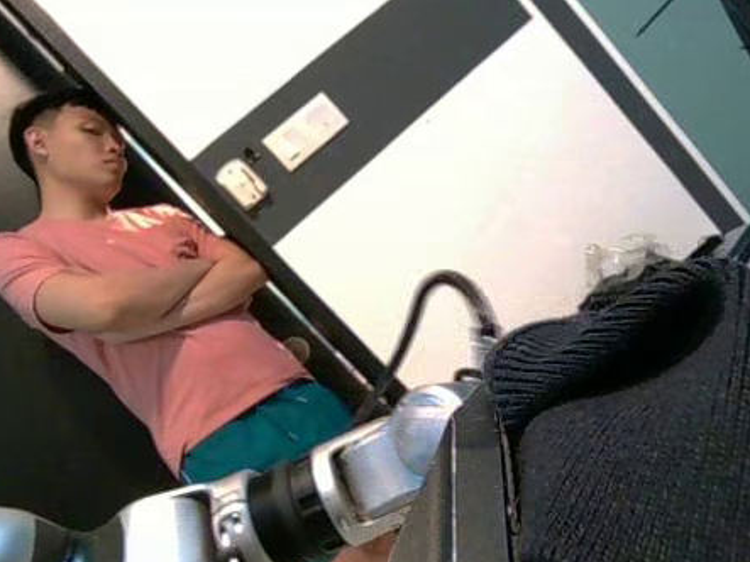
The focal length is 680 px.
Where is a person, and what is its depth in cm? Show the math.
Location: (168, 341)
Edge pixels: (84, 363), (215, 235)
Span in the image = √((215 - 84)² + (363 - 235)²) = 183 px
Actual span ≈ 32.9 cm
Depth = focal length · actual span / span in the image = 680 · 32.9 / 183 = 122.3 cm
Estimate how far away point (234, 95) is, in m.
1.326
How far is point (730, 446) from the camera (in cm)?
6.2
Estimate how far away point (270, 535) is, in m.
0.342
